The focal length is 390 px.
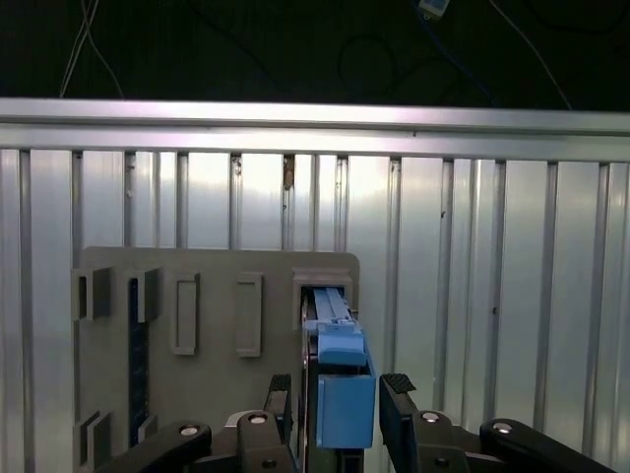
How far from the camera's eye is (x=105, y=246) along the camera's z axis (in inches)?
11.28

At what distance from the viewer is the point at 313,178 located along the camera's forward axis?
0.293 m

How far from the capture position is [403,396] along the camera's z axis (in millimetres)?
131

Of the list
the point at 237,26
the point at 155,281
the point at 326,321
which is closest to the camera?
the point at 326,321

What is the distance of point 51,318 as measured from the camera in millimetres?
295

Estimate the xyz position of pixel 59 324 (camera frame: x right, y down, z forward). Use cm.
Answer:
(-19.3, 6.4, 29.6)

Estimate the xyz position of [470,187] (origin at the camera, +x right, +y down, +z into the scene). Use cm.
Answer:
(11.8, -4.0, 29.3)

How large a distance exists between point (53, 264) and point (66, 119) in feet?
0.359

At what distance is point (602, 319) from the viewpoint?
29.6 cm

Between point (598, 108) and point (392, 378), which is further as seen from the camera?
point (598, 108)

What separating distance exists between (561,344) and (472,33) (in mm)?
1073

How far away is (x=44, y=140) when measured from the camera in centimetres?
29.0

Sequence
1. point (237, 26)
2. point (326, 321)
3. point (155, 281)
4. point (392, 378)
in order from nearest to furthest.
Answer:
point (392, 378) → point (326, 321) → point (155, 281) → point (237, 26)

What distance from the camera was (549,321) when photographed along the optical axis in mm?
298

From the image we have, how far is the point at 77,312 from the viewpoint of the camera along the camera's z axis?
0.867 feet

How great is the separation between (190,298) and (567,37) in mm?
1318

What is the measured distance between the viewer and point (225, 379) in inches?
11.36

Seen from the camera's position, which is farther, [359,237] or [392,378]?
[359,237]

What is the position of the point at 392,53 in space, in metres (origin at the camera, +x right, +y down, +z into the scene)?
(0.225, -0.528, 1.097)

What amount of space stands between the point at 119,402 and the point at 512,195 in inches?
13.13

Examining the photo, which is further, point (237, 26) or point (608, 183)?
point (237, 26)

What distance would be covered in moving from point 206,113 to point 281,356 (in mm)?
187

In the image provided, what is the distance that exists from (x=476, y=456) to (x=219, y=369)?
0.717 ft
